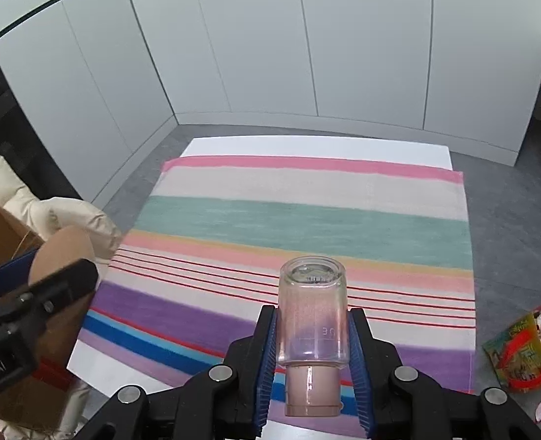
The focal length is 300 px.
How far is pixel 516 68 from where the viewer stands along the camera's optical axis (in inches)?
27.37

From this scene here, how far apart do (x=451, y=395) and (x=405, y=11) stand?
1.115 metres

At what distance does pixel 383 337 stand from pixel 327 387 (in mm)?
241

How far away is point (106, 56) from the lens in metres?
1.157

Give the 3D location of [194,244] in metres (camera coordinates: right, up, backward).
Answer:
(-0.119, -0.036, -0.459)

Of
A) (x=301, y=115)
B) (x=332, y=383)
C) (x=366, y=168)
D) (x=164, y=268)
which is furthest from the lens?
(x=301, y=115)

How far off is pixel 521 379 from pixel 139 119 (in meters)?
1.856

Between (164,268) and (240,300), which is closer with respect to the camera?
(240,300)

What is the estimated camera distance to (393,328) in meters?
0.309

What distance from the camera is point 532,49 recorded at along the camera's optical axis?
605mm

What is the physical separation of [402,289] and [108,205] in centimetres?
146.0

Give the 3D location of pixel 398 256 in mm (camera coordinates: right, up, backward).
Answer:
(167, -47, -368)

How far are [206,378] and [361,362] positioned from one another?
4.5cm

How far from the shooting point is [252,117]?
58.07 inches

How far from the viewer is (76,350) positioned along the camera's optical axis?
14.97 inches

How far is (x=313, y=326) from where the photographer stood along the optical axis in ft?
0.341

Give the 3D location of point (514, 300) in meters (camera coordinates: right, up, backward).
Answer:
(0.716, -0.232, -0.661)

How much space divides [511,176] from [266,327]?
132.0 centimetres

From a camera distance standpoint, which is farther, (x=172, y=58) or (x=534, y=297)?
(x=172, y=58)

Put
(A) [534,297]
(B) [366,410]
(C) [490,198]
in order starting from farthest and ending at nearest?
(C) [490,198], (A) [534,297], (B) [366,410]

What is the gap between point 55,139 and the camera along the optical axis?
1057mm

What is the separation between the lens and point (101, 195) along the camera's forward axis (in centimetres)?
136.2

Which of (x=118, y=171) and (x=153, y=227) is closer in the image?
(x=153, y=227)
